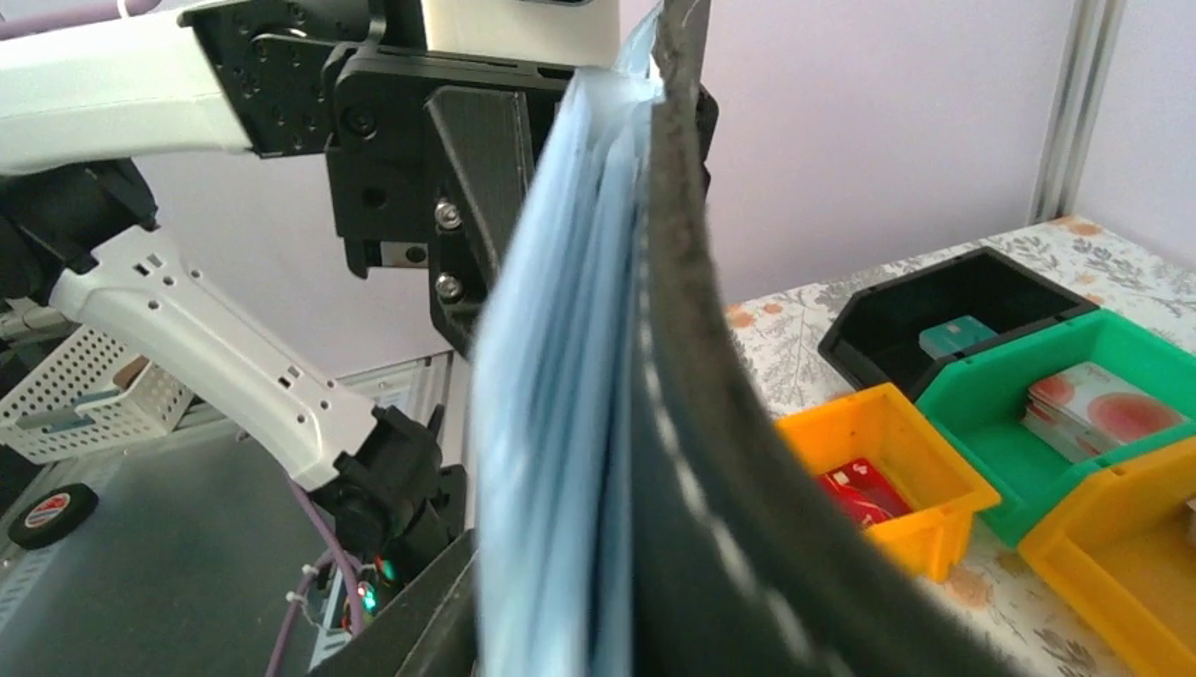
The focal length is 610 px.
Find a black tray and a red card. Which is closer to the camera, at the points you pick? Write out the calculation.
Black tray: at (982, 285), depth ≈ 57.6 cm
Red card: at (853, 483), depth ≈ 46.8 cm
Comparison: 46.8 < 57.6
Closer to the camera: red card
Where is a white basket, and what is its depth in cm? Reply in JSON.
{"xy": [138, 415], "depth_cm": 74.2}
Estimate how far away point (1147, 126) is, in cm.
60.7
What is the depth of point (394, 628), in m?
0.063
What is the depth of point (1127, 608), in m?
0.338
